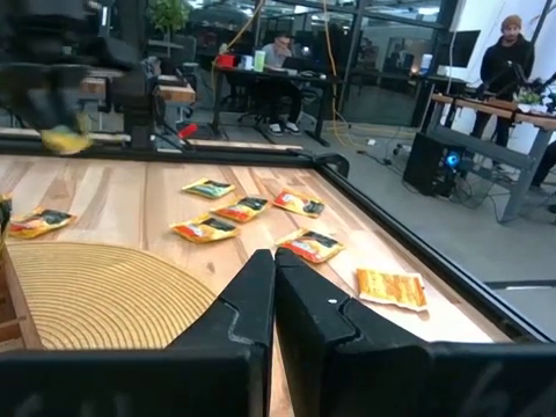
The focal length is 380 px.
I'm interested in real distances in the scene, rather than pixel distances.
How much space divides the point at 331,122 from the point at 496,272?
281.5cm

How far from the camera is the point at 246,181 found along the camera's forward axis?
26.99 inches

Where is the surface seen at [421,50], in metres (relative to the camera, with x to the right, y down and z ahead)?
(1.609, -1.793, 4.399)

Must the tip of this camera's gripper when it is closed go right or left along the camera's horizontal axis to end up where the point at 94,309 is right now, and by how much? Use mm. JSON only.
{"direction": "left", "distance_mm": 162}

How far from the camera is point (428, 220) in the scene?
9.395ft

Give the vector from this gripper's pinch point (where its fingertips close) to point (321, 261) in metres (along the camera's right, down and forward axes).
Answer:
(0.051, 0.045, 0.352)

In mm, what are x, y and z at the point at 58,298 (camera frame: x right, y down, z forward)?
(-198, 81, 321)

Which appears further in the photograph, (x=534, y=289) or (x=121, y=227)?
(x=534, y=289)

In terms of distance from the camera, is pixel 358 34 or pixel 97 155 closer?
pixel 97 155

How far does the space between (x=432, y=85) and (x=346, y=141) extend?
43.40 inches

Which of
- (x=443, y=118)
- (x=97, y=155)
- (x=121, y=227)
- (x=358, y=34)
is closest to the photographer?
(x=121, y=227)

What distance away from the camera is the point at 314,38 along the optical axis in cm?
409.1

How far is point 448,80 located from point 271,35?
1824 millimetres

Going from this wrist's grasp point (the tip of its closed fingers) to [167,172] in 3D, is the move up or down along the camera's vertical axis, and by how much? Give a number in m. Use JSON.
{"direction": "up", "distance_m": 0.085}

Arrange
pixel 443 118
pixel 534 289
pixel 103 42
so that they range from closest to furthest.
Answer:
pixel 103 42
pixel 534 289
pixel 443 118

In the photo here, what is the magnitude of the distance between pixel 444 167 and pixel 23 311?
3413mm

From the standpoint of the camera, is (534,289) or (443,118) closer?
(534,289)

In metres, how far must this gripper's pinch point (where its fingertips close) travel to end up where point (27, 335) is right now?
0.21

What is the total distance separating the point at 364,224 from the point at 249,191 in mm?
194

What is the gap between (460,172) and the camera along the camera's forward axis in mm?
3329

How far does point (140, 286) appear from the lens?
1.171ft

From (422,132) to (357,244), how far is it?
3.39 metres

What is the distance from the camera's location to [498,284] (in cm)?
217.4

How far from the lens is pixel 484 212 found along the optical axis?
323.3 cm

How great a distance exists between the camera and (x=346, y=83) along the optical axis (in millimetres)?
4482

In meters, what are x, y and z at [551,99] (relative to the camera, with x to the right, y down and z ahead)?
(2.038, -0.819, 2.983)

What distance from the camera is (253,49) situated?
3858 mm
